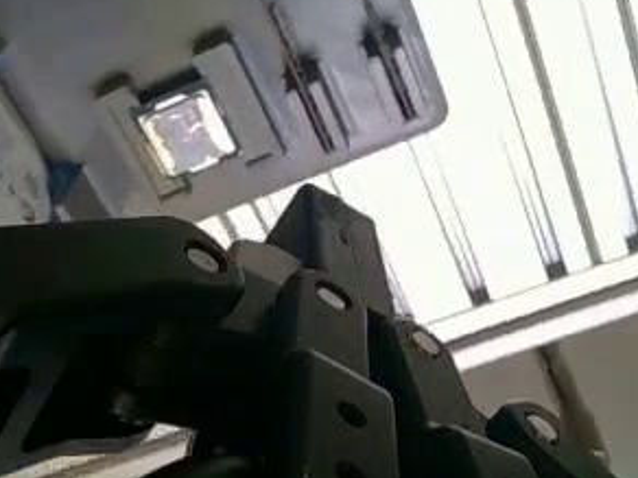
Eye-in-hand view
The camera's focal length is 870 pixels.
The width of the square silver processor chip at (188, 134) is 0.035 m.
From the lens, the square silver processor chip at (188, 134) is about 0.365 m away.
